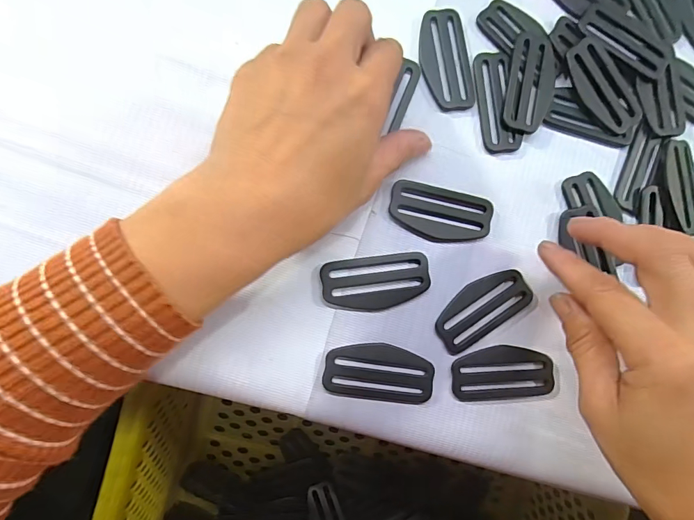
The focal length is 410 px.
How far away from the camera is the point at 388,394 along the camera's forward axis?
0.727ft

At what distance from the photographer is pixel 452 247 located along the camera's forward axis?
23.5 centimetres

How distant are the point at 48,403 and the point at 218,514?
0.264 m

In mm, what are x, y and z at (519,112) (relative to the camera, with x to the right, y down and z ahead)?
(102, -86, 241)

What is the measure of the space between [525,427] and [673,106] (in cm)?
21.4

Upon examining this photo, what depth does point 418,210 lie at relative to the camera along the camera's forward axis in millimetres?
233

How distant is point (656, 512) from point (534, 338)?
0.316ft

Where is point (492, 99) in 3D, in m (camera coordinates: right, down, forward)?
(0.086, -0.094, 0.242)

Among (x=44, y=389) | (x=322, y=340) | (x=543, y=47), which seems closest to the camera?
(x=44, y=389)

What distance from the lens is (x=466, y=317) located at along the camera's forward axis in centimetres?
22.9

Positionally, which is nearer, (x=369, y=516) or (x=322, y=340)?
(x=322, y=340)

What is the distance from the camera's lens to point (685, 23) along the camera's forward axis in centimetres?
25.8

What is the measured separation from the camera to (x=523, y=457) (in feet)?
0.731

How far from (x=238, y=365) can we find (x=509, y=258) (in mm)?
162

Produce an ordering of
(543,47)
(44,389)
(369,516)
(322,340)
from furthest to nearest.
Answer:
(369,516) → (543,47) → (322,340) → (44,389)

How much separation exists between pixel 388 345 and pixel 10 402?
0.519 ft

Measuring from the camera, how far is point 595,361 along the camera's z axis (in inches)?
7.05

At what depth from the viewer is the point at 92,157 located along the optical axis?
0.230 meters

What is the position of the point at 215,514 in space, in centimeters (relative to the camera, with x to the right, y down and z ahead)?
(-11.3, 22.1, 35.7)

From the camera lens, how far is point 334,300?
22.5cm

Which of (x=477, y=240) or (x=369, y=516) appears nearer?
(x=477, y=240)

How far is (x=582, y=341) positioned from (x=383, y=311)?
0.327ft

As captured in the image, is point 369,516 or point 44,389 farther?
point 369,516
